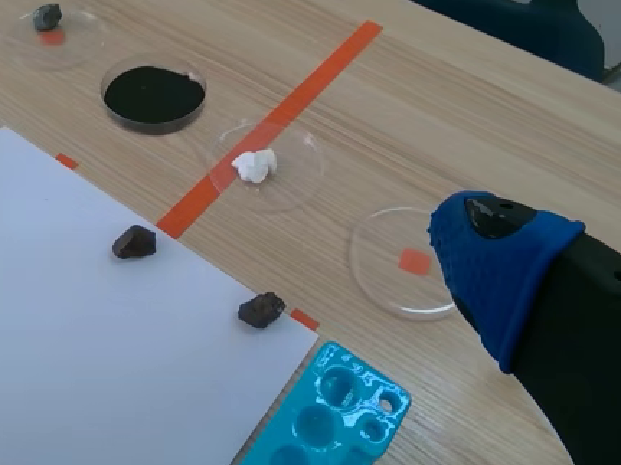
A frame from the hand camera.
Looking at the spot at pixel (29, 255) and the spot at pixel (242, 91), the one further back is the spot at pixel (242, 91).
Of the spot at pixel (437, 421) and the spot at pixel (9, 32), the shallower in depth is the spot at pixel (437, 421).
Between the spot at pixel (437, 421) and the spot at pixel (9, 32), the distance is 481 mm.
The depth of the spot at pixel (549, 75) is 563 mm.
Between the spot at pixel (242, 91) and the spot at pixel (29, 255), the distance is 226 mm.
